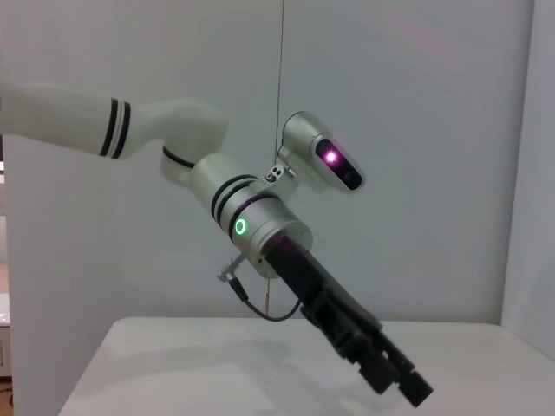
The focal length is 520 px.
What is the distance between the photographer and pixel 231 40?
750mm

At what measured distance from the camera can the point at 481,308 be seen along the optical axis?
867 millimetres

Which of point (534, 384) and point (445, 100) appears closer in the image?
point (534, 384)

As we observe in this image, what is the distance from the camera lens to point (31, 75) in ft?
2.428

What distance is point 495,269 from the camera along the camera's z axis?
2.811 ft

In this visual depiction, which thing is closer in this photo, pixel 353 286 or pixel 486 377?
pixel 486 377

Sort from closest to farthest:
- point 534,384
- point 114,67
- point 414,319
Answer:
point 534,384
point 114,67
point 414,319

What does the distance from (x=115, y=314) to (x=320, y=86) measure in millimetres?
467

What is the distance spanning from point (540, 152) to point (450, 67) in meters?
0.184

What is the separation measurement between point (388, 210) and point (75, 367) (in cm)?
54.9

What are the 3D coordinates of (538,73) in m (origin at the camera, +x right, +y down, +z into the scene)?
(0.378, -0.203, 0.787)

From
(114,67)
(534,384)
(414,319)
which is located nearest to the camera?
(534,384)

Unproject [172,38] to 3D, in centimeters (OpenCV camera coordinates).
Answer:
(-15.6, -24.1, 74.3)

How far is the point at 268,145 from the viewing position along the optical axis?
78.3 cm

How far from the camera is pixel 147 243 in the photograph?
2.623 feet

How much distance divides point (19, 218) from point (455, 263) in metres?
0.673

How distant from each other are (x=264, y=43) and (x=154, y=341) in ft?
1.446

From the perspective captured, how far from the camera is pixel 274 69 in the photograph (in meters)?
0.763

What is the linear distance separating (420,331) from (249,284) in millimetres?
270

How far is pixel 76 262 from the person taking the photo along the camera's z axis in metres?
0.798

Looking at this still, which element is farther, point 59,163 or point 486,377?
point 59,163

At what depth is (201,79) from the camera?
756mm

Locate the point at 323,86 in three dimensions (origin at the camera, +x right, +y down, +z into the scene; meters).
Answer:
(0.059, -0.182, 0.774)
